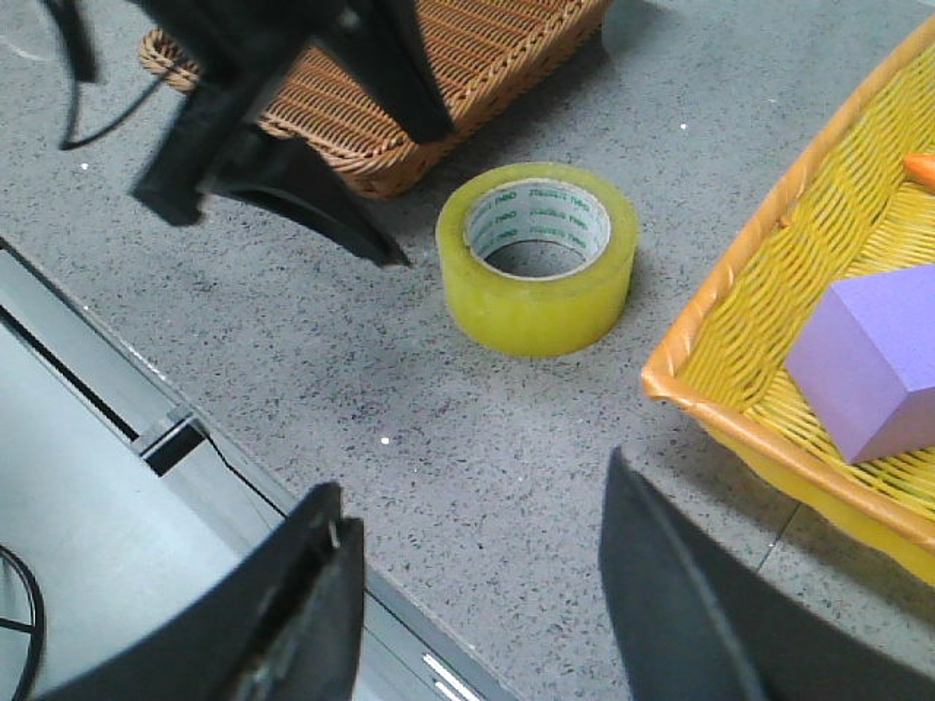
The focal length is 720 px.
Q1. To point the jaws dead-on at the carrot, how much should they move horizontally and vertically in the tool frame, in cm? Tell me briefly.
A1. That's 27.3 cm to the right and 1.3 cm up.

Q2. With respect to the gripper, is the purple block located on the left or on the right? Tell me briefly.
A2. I'm going with right.

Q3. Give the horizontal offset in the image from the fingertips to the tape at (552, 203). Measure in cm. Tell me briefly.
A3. Close to 4.9 cm to the right.

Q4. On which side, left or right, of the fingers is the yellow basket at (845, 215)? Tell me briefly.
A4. I'd say right.

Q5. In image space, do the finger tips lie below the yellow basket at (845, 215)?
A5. Yes.

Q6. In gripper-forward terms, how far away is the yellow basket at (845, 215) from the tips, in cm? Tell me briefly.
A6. Around 31.5 cm to go.

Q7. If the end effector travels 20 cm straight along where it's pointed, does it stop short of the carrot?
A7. yes

